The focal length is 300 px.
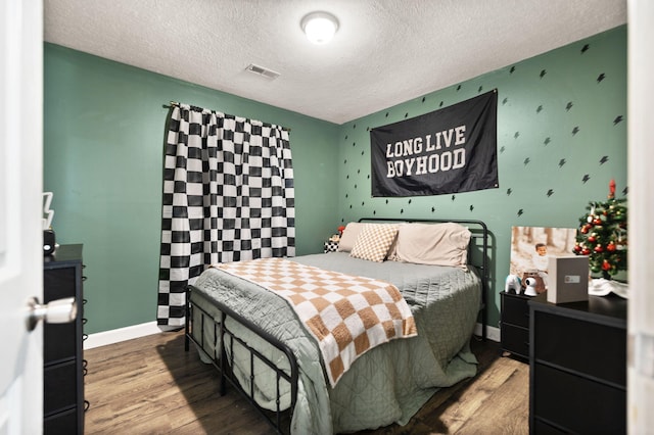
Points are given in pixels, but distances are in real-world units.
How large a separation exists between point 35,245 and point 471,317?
8.47ft

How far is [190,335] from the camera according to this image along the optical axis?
233cm

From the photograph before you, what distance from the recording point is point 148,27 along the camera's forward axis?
6.89 ft

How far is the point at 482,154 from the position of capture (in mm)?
2789

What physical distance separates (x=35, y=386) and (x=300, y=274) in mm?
1638

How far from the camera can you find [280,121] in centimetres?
368

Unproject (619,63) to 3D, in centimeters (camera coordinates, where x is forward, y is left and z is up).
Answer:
(209, -205, 108)

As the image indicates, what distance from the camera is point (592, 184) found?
2.21 m

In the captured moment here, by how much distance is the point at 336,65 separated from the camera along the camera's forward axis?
103 inches

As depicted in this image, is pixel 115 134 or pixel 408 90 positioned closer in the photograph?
pixel 115 134

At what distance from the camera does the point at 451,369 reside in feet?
6.75

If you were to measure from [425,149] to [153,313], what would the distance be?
126 inches

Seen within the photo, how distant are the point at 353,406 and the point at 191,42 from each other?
2667 millimetres

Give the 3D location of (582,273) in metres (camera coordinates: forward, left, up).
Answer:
(1.25, -1.08, -0.23)

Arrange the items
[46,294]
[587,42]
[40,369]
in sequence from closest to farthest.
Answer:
1. [40,369]
2. [46,294]
3. [587,42]

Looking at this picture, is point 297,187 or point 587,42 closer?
point 587,42

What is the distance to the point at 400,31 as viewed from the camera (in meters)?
2.12

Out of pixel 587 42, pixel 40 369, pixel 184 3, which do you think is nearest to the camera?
pixel 40 369

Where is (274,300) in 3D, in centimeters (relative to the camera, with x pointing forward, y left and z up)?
(159, 28, -44)

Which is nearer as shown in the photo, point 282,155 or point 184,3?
point 184,3

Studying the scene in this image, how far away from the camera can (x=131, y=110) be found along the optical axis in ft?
8.77

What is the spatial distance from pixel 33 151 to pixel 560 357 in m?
1.74

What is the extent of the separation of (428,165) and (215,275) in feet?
7.79
